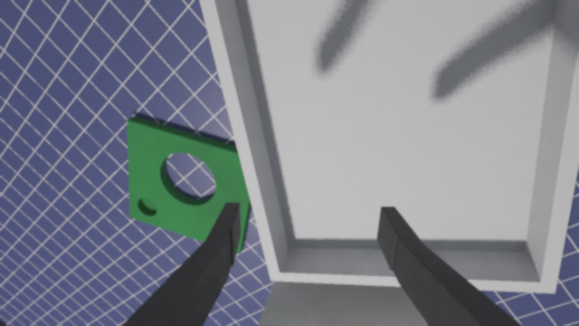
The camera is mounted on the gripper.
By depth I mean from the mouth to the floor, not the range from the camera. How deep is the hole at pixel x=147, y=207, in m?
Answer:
~0.006 m.
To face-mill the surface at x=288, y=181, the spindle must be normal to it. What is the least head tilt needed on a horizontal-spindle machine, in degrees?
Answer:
~90°.
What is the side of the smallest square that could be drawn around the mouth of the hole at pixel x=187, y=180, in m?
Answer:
~0.043 m.
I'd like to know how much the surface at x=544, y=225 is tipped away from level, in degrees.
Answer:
~90°.
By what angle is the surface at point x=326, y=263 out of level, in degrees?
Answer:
~90°.
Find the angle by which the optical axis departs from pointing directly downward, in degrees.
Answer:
~30°.
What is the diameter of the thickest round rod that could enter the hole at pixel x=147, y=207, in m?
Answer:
~0.017 m.
